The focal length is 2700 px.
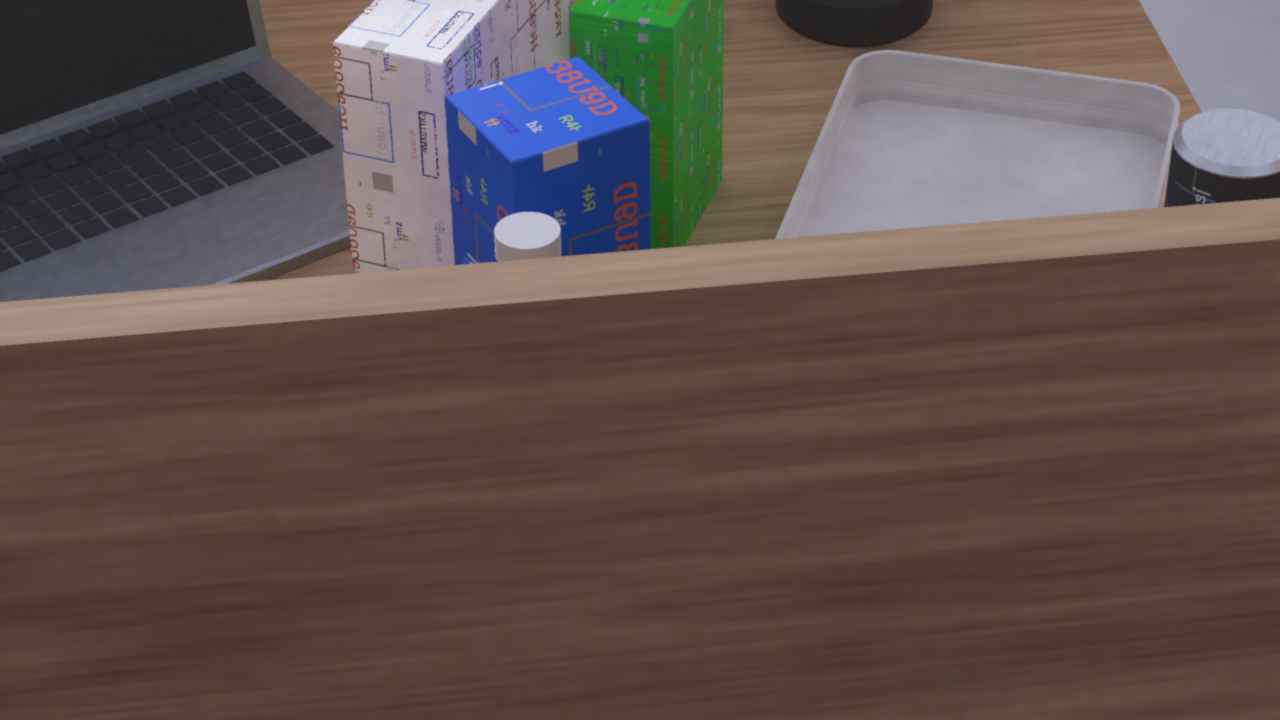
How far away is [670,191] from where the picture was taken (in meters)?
1.535

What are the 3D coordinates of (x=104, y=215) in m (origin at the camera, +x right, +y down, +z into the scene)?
(-0.315, -0.085, 1.590)

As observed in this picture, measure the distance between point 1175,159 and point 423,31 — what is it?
407 millimetres

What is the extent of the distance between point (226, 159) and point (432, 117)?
309 millimetres

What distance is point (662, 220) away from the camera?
1.549 metres

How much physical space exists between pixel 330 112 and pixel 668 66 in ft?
0.938

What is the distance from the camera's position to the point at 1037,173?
5.363ft

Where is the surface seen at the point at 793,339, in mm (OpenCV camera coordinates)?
(42, -6, 741)

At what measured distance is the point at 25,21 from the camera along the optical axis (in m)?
1.637

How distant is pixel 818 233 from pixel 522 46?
241 millimetres

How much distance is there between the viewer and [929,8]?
1.779 metres

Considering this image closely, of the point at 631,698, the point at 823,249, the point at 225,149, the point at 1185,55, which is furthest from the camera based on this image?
the point at 1185,55

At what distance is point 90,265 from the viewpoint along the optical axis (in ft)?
5.087

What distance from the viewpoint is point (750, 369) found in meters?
0.745

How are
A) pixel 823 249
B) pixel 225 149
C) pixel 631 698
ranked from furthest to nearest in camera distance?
pixel 225 149 > pixel 631 698 > pixel 823 249

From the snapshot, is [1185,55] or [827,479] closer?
[827,479]

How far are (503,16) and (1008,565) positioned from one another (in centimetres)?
67.4

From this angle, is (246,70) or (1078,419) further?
(246,70)

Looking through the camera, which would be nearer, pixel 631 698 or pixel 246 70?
pixel 631 698

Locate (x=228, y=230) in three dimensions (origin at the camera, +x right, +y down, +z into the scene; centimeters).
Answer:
(-24.0, -7.6, 157.8)

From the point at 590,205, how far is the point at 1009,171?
1.389 feet

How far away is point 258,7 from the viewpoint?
1726 mm

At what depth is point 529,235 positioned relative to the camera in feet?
4.000
